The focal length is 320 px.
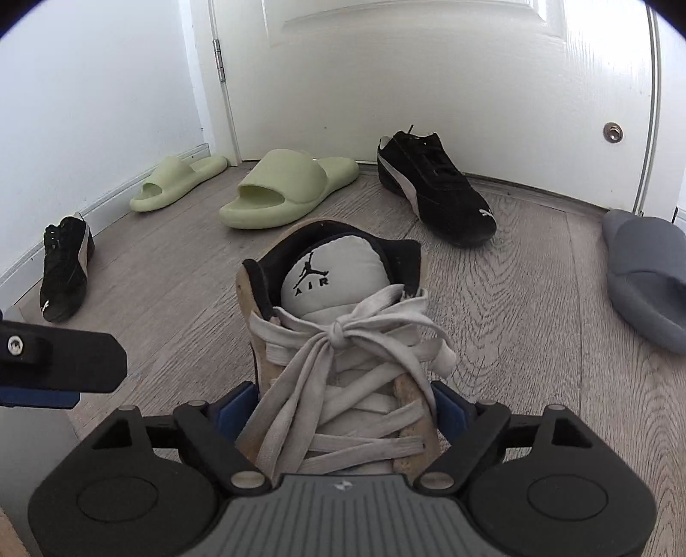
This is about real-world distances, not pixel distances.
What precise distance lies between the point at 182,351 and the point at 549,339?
1.038 ft

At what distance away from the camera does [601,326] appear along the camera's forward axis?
8.91 inches

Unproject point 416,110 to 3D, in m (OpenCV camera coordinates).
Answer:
(0.116, -0.330, 0.441)

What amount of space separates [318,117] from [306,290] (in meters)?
0.512

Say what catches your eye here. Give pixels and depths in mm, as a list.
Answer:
- tan Jordan sneaker (339,343): 112 mm

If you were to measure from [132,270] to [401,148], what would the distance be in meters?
0.409

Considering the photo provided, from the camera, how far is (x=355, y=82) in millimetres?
449

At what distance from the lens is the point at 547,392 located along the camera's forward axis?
0.191 meters

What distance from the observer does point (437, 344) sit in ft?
0.370

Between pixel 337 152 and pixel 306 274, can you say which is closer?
pixel 306 274

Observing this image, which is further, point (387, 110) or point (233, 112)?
point (233, 112)

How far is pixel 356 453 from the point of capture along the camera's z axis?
0.334 ft

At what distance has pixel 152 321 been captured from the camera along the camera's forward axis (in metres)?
0.286

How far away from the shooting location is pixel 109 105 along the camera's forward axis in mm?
424

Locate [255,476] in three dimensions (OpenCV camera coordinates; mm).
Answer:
(-19, 36, 59)

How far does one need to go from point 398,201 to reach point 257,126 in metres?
0.400

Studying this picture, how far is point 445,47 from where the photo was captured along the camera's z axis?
13.49 inches

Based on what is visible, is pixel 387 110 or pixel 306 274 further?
pixel 387 110
